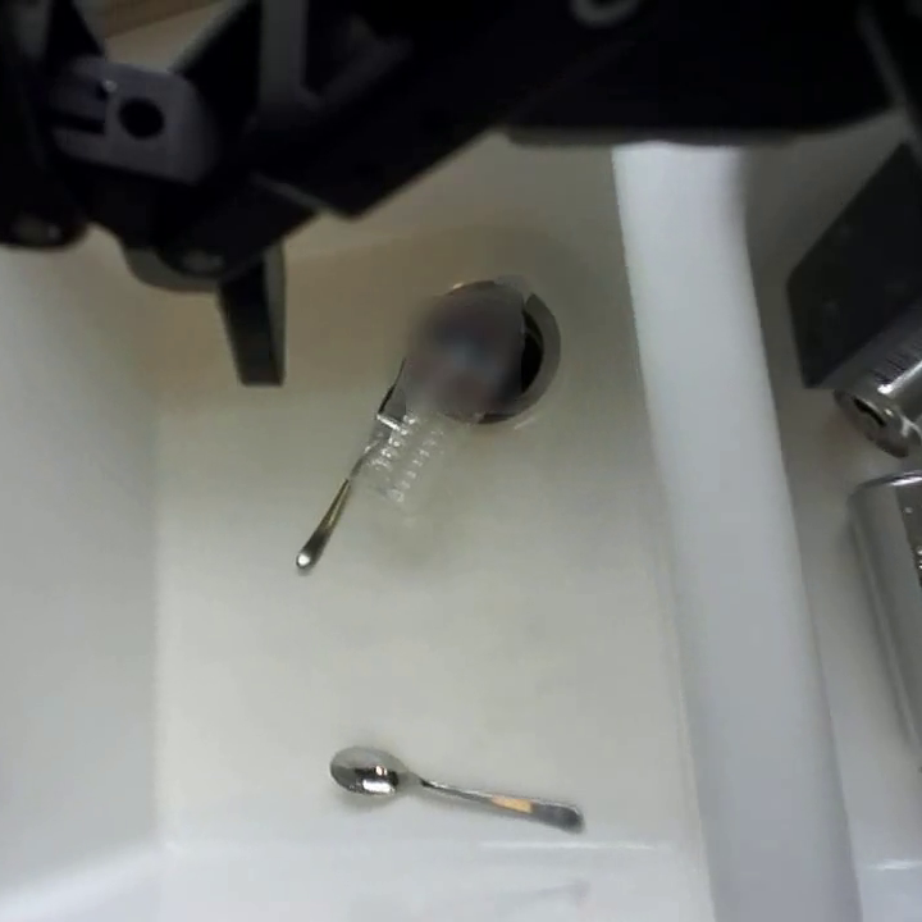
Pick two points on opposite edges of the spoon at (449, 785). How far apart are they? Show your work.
Physical size ≈ 8.7 cm
Edge pixels: (330, 764), (576, 808)
Size in the image = √((576 − 330)² + (808 − 764)²) = 250 px
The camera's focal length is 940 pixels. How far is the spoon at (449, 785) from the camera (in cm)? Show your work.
Depth = focal length × physical size ÷ size in the image = 940 × 8.7 ÷ 250 = 32.7 cm
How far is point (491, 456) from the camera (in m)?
0.342
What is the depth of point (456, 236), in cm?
36.2
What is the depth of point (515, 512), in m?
0.335
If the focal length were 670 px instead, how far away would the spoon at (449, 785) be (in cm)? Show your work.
Depth = focal length × physical size ÷ size in the image = 670 × 8.7 ÷ 250 = 23.3 cm
